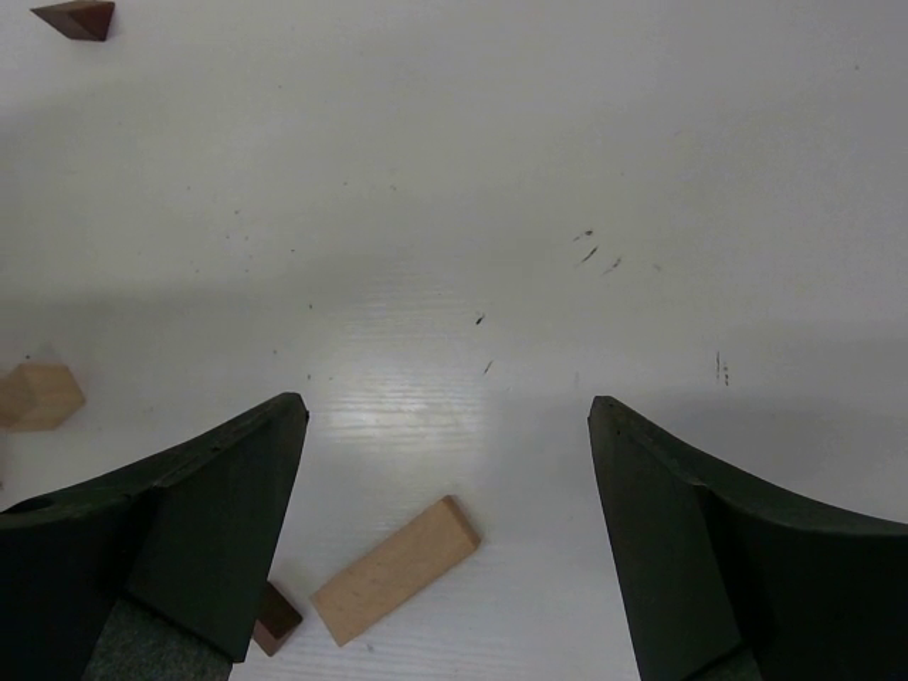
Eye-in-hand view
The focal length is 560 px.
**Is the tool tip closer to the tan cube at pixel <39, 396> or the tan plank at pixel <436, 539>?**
tan plank

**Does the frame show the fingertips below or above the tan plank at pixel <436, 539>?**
above

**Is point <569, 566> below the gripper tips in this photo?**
yes

